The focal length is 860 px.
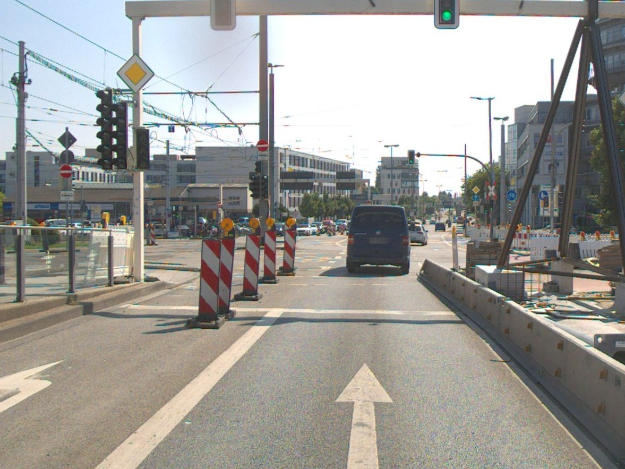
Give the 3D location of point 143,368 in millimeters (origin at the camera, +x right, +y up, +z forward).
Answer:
(-1731, -1312, 9016)

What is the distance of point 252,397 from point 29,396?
1.90 metres

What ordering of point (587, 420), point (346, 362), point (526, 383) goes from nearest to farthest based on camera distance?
point (587, 420)
point (526, 383)
point (346, 362)

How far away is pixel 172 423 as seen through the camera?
658 cm

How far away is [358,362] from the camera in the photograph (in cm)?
933

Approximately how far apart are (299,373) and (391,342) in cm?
244

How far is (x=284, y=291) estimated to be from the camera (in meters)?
18.4

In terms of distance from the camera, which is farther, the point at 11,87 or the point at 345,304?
the point at 11,87

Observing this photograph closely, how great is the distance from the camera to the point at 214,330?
12.2m

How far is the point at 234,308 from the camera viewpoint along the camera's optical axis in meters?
14.7

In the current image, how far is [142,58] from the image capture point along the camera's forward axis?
1870cm

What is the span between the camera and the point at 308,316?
538 inches

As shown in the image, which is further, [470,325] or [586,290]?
[586,290]

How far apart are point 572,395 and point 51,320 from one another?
24.9 ft

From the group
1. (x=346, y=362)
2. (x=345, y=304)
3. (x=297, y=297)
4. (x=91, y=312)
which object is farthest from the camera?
(x=297, y=297)

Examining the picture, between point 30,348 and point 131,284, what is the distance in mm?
6784

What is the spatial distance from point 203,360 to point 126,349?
1182 millimetres

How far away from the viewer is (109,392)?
7.77m

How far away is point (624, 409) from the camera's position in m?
5.80

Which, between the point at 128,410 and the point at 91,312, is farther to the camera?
the point at 91,312

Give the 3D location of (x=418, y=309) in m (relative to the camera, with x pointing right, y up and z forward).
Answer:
(1.84, -1.24, 14.85)

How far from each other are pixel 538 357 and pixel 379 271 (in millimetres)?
16982

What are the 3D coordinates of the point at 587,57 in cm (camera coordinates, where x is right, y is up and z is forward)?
(600, 370, 1830)
